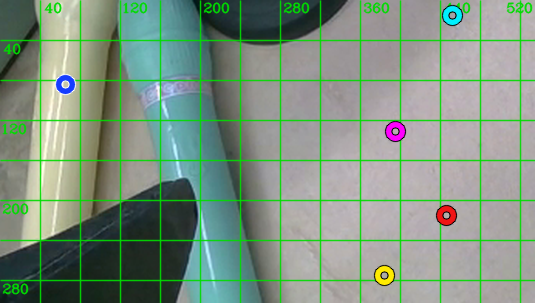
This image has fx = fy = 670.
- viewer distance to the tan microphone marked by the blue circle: 39.2 centimeters
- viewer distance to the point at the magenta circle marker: 33.5 centimeters
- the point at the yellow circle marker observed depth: 32.7 centimeters
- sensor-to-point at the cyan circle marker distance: 33.0 centimeters
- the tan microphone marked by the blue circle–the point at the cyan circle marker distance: 21.2 centimeters
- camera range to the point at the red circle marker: 31.7 centimeters
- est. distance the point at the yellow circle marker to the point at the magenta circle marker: 7.1 centimeters
